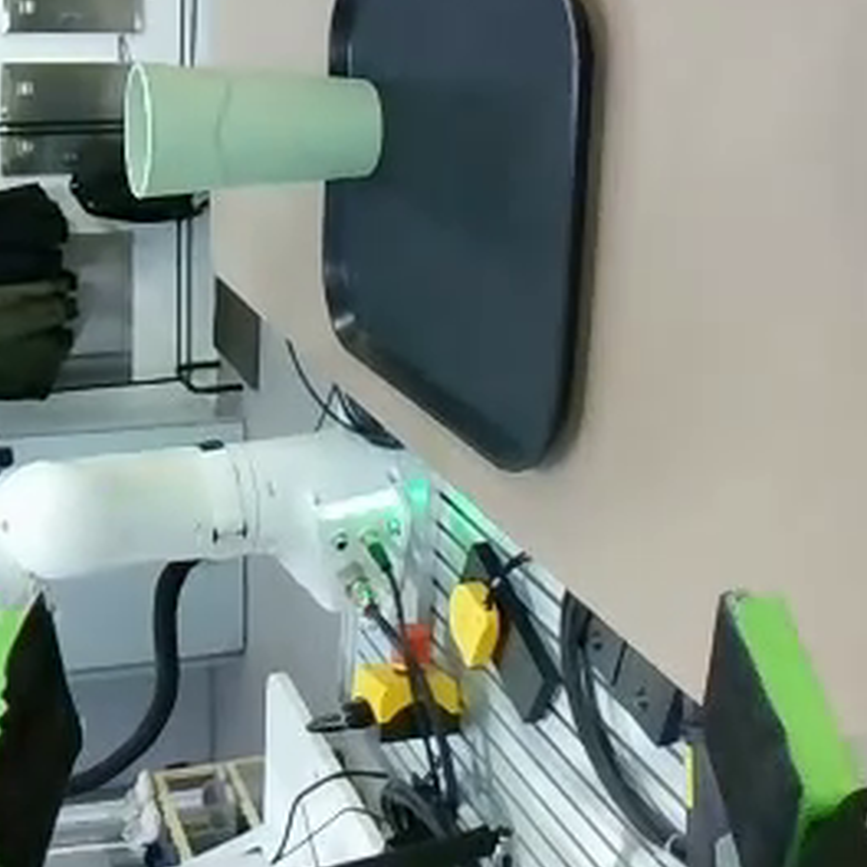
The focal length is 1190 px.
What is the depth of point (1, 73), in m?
4.231
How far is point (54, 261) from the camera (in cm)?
422.6
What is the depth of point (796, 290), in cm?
41.4
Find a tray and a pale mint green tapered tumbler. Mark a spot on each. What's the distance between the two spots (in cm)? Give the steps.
Tray: pixel (458, 244), depth ≈ 67.7 cm
Pale mint green tapered tumbler: pixel (208, 129), depth ≈ 71.8 cm
Offset in the image plane ≈ 16.5 cm
Depth offset = 71.8 - 67.7 = 4.1 cm
Straight-line distance = √(offset in the image plane² + depth offset²) = √(16.5² + 4.1²) = 17.0 cm
